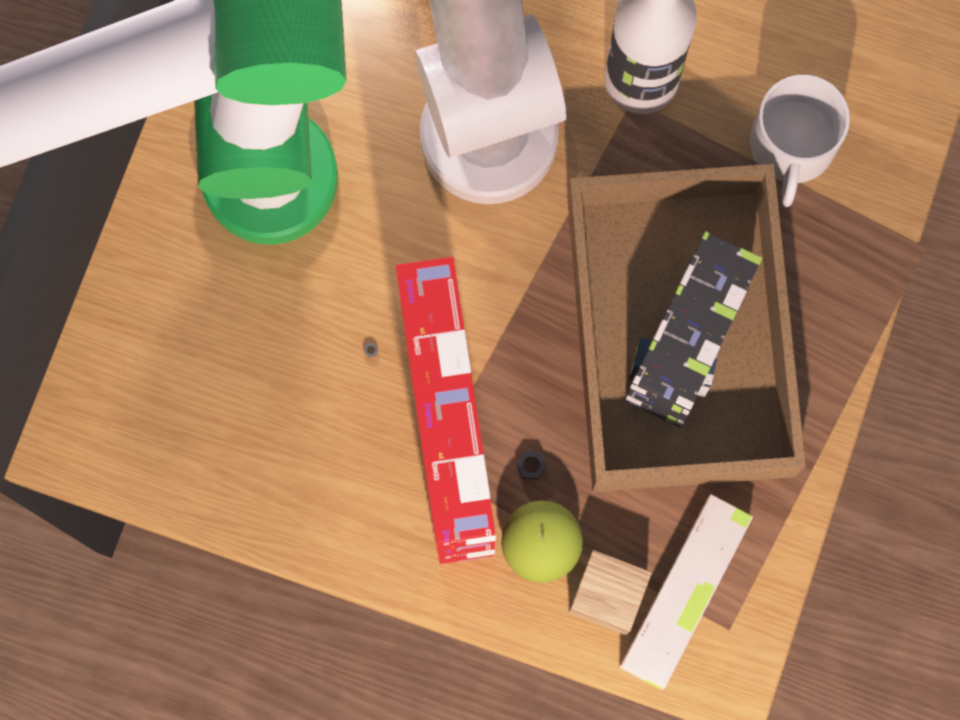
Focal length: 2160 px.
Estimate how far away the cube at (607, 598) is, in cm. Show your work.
Physical span ≈ 6.5 cm
Opposite edges: (598, 624), (622, 561)
Span in the image = √((622 − 598)² + (624 − 561)²) = 67 px
Distance from the camera = focal length × physical span ÷ span in the image = 2160 × 6.5 ÷ 67 = 209.6 cm
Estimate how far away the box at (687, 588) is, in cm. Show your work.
Physical span ≈ 18.8 cm
Opposite edges: (641, 678), (731, 505)
Span in the image = √((731 − 641)² + (678 − 505)²) = 195 px
Distance from the camera = focal length × physical span ÷ span in the image = 2160 × 18.8 ÷ 195 = 208.2 cm
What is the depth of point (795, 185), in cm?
212.3
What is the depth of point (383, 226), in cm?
218.5
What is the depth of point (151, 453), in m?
2.139
